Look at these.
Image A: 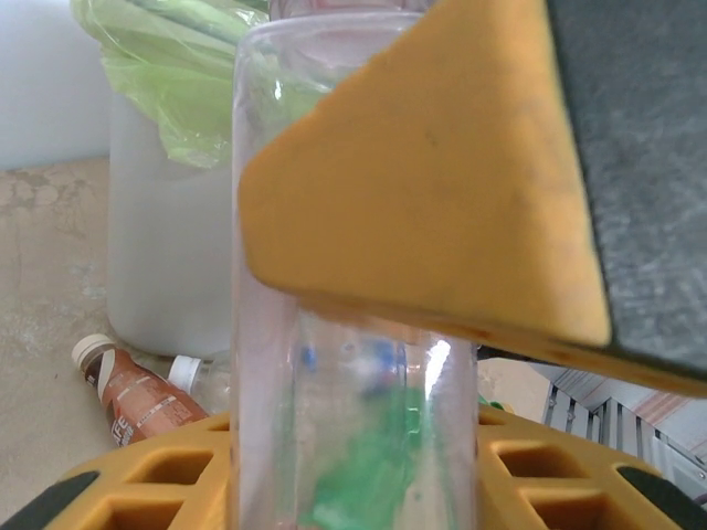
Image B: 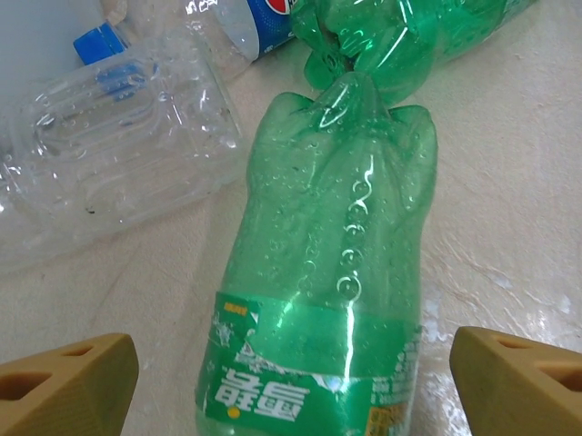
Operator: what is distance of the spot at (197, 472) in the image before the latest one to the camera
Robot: 0.070 m
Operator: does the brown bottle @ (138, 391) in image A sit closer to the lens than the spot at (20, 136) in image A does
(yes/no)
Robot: Yes
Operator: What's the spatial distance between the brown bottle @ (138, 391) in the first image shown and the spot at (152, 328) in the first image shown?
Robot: 0.062 m
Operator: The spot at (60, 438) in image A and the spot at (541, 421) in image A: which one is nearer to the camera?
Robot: The spot at (60, 438) in image A
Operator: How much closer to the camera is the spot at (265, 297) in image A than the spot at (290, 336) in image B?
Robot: 0.024 m
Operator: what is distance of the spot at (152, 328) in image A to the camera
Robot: 0.371 m
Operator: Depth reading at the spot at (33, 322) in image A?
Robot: 0.387 m
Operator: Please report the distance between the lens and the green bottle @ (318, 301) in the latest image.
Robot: 0.088 m
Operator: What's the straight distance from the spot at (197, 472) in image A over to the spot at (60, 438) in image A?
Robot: 0.334 m
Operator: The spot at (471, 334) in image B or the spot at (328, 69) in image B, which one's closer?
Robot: The spot at (471, 334) in image B
